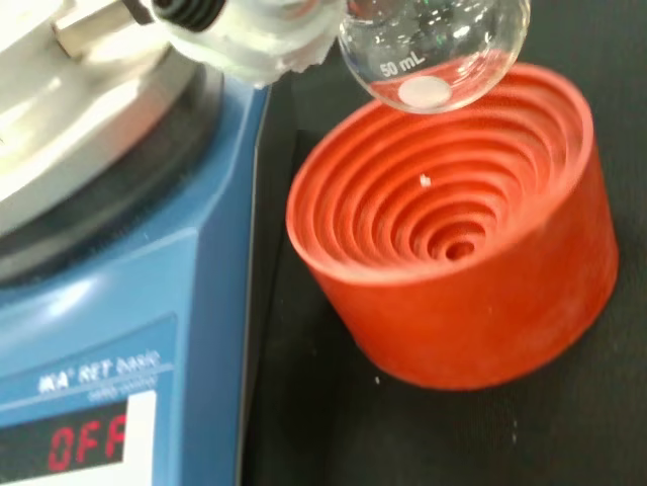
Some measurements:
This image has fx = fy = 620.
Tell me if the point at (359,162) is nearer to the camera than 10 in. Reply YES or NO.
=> YES
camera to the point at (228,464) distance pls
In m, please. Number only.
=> 0.167
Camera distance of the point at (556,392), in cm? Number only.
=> 17.1
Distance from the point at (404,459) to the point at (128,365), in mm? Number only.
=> 82
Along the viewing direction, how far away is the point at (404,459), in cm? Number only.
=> 17.7
